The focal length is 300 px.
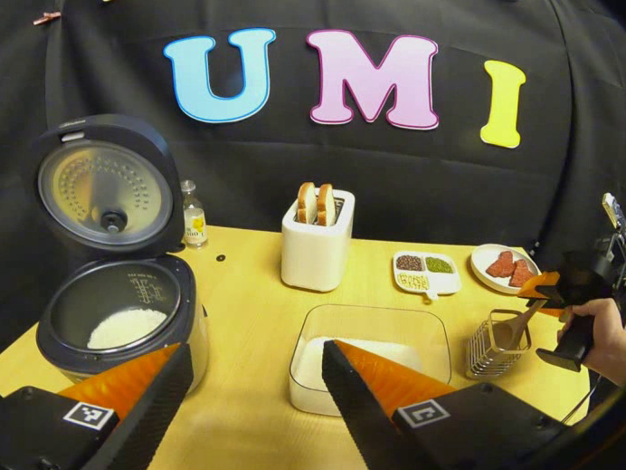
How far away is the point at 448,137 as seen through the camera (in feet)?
2.302

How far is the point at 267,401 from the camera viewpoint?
1.189 ft

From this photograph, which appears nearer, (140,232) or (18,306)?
(140,232)

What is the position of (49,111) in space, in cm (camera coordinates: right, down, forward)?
(-92.3, -50.3, 61.8)

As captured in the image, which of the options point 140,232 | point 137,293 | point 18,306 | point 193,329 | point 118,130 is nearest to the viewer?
point 118,130

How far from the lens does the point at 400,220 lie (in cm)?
83.8

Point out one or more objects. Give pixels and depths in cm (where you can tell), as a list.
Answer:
- wooden table (247, 436)
- wire chopstick holder (496, 340)
- lid (106, 187): 32.7 cm
- rice cooker (120, 320): 40.8 cm

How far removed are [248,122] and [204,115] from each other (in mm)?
137

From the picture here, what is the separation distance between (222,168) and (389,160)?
1.586ft

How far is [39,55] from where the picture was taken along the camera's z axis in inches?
18.29

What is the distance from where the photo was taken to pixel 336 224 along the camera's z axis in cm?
54.9

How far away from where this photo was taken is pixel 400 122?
0.701 m

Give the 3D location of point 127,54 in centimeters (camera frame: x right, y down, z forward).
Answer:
(-57.3, -67.3, 62.0)

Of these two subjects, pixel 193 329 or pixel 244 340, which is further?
pixel 244 340

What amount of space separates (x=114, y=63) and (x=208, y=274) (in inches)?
33.41

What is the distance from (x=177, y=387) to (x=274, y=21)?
87.1 cm

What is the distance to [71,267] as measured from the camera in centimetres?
84.1

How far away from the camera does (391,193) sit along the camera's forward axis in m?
0.801
